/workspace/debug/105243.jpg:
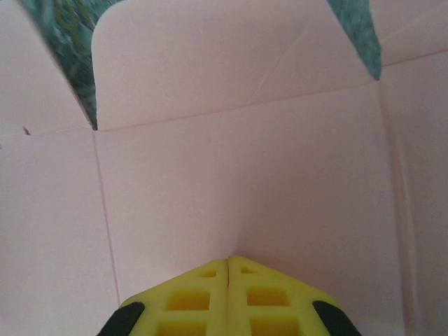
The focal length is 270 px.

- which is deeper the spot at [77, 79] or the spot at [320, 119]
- the spot at [77, 79]
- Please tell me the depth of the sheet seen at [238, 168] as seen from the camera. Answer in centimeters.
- 9.5 cm
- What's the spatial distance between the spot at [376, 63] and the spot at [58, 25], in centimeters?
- 12.2 cm
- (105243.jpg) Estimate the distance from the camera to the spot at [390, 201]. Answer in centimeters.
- 8.1 cm
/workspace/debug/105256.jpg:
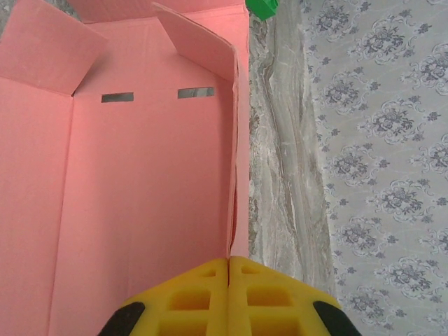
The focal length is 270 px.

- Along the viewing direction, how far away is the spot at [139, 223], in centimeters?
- 13.0 cm
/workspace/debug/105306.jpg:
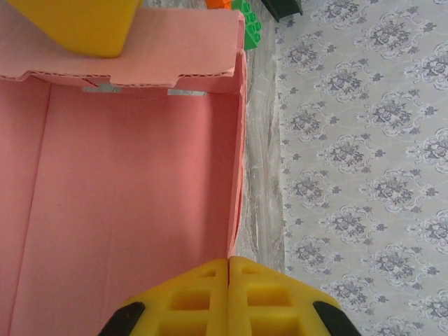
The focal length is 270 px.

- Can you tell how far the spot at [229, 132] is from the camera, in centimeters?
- 12.5 cm
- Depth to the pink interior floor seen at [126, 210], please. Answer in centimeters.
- 12.6 cm
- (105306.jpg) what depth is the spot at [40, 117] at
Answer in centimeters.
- 12.5 cm
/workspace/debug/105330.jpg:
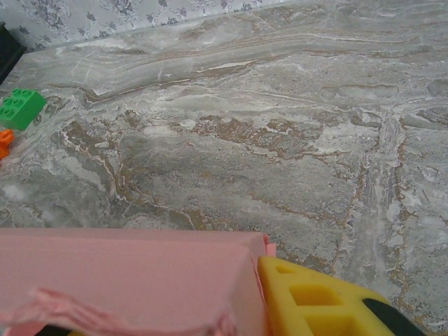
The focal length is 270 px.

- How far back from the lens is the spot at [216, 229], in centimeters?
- 21.3 cm
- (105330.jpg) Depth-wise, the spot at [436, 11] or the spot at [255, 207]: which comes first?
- the spot at [255, 207]
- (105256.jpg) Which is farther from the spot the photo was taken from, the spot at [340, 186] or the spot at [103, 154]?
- the spot at [340, 186]
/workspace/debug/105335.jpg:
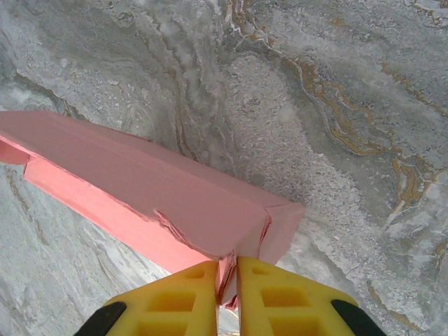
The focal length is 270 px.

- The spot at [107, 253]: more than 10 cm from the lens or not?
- yes
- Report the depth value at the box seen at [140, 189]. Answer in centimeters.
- 11.7 cm
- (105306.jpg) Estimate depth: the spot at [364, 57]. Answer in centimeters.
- 42.2 cm
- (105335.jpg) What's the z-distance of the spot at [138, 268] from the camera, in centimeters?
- 25.2 cm
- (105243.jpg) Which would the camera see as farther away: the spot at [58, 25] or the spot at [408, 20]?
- the spot at [58, 25]
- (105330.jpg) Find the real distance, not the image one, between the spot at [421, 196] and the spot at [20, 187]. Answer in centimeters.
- 35.9 cm
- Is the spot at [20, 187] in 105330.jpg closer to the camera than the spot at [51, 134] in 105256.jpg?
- no
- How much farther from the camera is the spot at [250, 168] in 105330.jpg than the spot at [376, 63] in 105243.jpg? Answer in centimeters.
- 15.8 cm
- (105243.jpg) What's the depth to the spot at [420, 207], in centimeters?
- 7.9 cm
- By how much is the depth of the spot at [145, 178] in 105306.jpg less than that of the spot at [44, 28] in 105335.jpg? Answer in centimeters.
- 19.7 cm
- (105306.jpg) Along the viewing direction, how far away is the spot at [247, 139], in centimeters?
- 34.7 cm
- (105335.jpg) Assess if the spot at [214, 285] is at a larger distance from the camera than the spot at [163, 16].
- no
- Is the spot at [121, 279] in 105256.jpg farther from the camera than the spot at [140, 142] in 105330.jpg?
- no
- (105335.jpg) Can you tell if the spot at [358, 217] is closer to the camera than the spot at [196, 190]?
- no
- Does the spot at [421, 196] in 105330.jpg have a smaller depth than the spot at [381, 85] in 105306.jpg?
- yes
